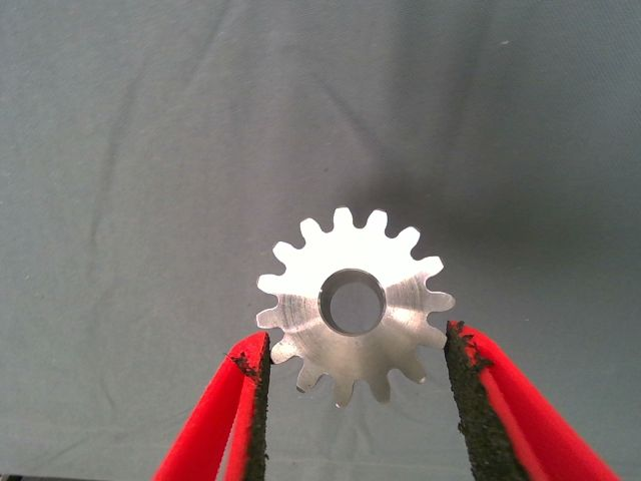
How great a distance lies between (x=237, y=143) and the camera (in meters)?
0.17

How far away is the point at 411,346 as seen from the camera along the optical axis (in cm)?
8.8

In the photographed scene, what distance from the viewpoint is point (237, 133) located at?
6.41 inches

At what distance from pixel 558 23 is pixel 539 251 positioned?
10.1 centimetres

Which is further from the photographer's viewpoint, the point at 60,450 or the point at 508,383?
the point at 60,450

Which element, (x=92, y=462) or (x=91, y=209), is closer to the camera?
(x=91, y=209)

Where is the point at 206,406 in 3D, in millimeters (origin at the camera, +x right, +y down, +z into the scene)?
(-21, 31, 68)

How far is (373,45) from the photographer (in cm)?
15.0

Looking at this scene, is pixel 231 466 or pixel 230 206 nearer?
pixel 231 466

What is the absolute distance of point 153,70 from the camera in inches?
5.92

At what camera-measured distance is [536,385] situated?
22.0 cm

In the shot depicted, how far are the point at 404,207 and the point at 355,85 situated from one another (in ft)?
0.19

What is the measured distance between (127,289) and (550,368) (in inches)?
9.26

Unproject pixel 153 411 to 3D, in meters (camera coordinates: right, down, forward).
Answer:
(-0.110, 0.112, 0.242)

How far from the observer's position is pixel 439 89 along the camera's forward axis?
0.517 feet

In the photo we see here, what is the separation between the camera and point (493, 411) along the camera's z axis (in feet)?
0.22

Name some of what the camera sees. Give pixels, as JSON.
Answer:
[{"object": "larger gear", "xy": [353, 303]}]

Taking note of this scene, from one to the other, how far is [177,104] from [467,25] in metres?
0.12
